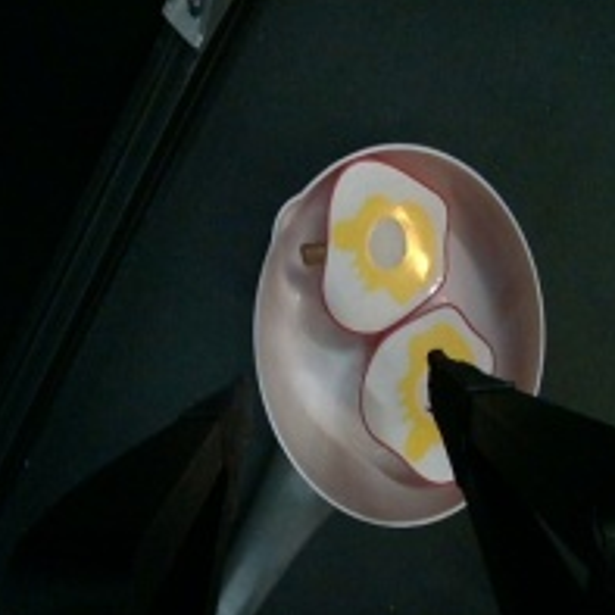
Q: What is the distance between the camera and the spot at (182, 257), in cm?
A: 23.7 cm
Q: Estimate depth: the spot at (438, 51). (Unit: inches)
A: 8.7 in
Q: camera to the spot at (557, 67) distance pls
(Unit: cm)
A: 21.9 cm
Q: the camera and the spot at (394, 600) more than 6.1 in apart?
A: Yes
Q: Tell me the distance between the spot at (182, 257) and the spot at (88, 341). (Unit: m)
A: 0.057 m
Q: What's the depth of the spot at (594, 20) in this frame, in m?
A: 0.216 m
